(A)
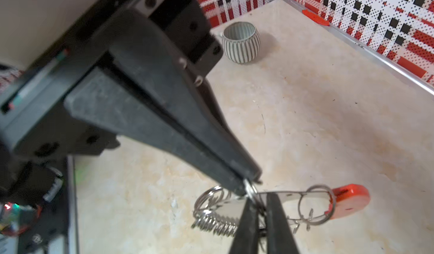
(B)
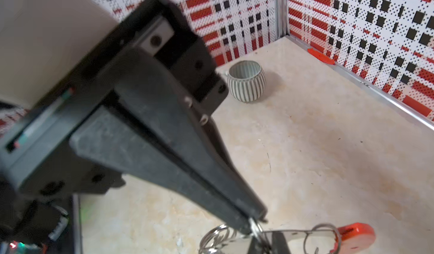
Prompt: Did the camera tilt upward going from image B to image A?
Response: no

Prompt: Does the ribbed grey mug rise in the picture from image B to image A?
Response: yes

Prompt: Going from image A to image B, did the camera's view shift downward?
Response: no

